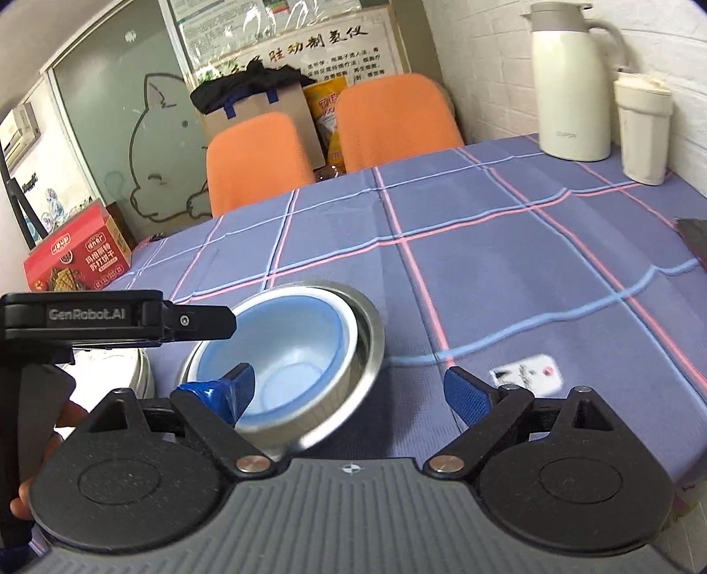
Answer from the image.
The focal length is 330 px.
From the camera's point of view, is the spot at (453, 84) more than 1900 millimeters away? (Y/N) N
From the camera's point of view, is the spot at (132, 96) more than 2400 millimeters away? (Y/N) N
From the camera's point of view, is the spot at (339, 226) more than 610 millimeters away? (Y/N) N
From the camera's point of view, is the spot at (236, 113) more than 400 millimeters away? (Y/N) Y
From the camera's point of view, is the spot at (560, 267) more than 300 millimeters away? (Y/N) N
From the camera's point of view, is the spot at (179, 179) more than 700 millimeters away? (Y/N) Y
